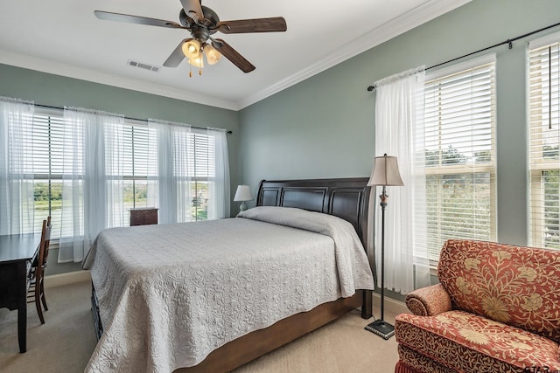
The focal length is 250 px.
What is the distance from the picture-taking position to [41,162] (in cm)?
339

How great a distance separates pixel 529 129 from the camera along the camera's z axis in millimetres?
1816

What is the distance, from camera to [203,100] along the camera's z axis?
4738 millimetres

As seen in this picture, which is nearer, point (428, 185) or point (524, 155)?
point (524, 155)

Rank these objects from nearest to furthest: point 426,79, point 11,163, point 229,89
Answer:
point 426,79, point 11,163, point 229,89

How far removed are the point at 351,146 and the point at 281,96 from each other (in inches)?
68.6

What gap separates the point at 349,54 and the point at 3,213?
182 inches

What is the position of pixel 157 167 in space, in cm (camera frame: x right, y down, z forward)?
(-205, -32, 423)

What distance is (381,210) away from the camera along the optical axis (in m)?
2.64

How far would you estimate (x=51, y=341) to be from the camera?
216cm

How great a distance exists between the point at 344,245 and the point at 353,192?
2.26 ft

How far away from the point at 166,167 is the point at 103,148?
91 cm

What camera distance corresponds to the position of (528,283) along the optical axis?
1.49 meters

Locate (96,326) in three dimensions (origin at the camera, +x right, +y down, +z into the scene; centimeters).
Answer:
(-148, 113, 204)

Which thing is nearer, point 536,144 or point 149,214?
point 536,144

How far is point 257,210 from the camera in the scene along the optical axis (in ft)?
11.7

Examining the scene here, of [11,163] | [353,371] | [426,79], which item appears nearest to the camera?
[353,371]

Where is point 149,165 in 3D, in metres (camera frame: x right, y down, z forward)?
(-2.15, -0.35, 4.17)

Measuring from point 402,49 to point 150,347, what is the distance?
318 centimetres

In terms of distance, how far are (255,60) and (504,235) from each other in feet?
10.6

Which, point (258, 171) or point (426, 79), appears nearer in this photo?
point (426, 79)

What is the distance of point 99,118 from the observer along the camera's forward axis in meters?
3.70

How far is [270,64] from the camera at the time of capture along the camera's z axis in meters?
3.47
